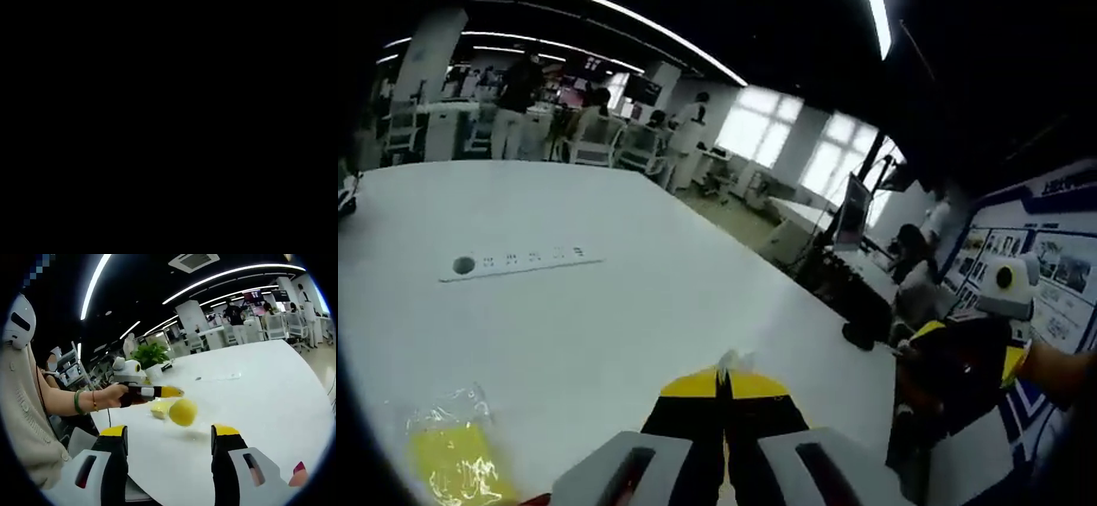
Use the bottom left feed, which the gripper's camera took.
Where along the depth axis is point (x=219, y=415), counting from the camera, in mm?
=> 340mm.
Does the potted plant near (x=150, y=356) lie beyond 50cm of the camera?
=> Yep
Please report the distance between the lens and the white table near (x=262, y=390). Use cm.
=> The camera is 31.5cm from the white table near (x=262, y=390).
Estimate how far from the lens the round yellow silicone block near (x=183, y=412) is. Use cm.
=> The round yellow silicone block near (x=183, y=412) sits about 28.1cm away.
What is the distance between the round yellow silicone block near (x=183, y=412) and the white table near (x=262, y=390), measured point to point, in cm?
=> roughly 33.0cm
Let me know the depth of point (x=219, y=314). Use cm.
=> I'd estimate 484.0cm.
